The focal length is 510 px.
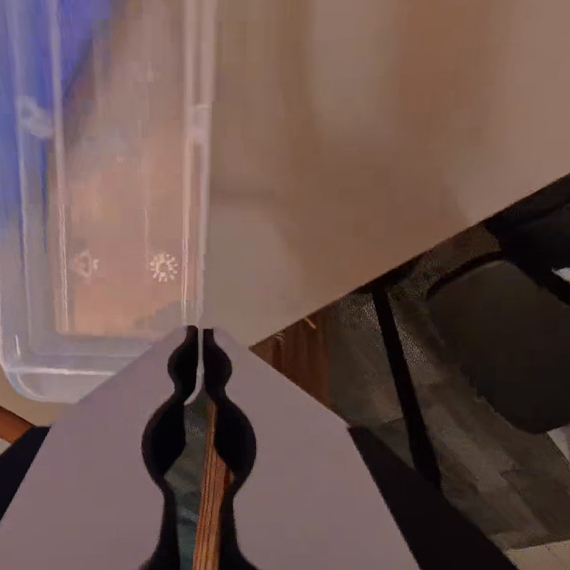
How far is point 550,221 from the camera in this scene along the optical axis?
1.350ft

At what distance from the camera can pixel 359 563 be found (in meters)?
0.068

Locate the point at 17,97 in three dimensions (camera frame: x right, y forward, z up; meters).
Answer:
(-0.084, 0.160, 0.056)

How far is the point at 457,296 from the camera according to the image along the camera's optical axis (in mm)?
437

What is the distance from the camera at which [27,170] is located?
0.159m

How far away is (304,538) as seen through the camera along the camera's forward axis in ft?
0.230

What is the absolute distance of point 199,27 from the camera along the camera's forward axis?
0.829 feet

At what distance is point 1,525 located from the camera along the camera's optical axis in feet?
0.212

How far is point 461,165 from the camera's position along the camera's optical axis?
0.318 metres

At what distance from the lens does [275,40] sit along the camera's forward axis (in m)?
0.274

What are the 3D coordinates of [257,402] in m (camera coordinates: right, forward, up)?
(-0.006, 0.101, -0.025)

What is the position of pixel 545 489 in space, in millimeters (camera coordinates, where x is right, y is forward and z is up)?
(920, 1891, -765)
